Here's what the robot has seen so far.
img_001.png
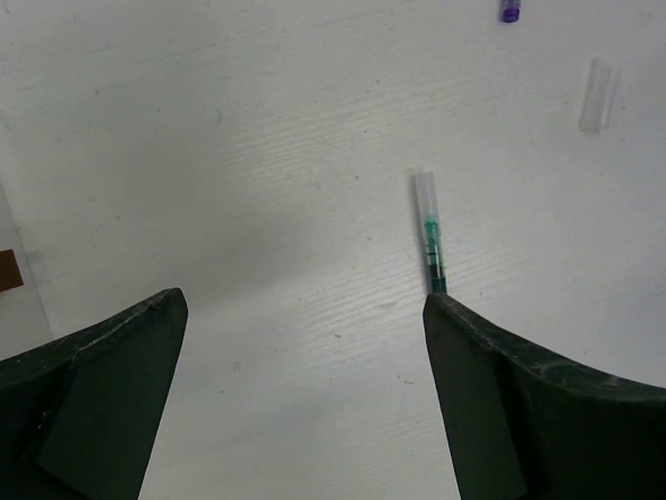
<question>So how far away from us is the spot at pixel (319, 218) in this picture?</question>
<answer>27.4 centimeters</answer>
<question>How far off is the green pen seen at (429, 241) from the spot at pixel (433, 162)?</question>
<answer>4.9 centimeters</answer>
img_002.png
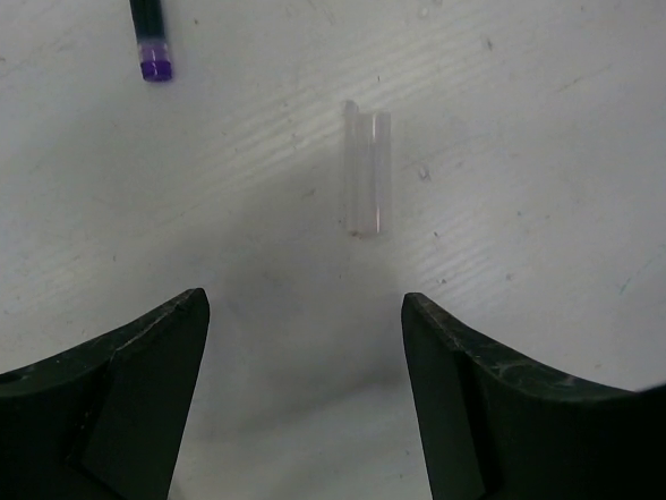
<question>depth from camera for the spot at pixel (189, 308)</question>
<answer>13.1 centimeters</answer>
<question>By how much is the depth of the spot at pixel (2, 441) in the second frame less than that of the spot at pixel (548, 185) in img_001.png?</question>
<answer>23.5 centimeters</answer>
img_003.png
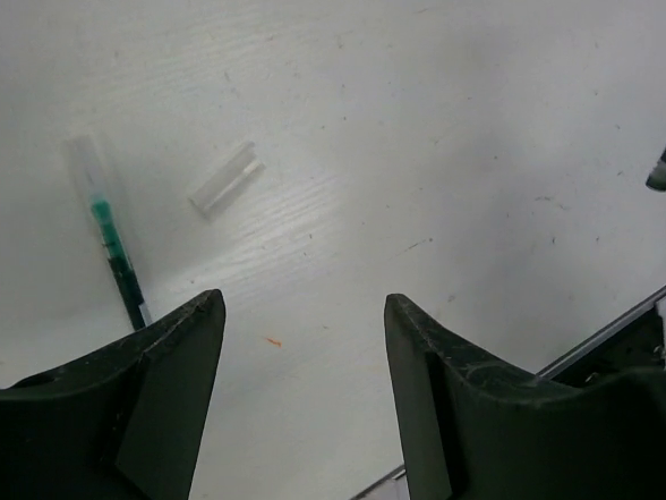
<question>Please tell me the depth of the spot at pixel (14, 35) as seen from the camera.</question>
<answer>18.2 centimeters</answer>
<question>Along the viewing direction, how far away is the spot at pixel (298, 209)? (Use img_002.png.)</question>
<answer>15.6 centimeters</answer>
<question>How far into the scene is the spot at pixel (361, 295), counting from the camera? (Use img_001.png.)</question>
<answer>28.2 centimeters</answer>
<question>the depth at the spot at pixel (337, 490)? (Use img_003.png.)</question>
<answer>31.0 centimeters</answer>
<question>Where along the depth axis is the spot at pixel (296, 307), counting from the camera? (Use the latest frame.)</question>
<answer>26.6 centimeters</answer>
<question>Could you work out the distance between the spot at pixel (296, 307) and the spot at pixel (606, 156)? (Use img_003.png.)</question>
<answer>27.3 centimeters</answer>
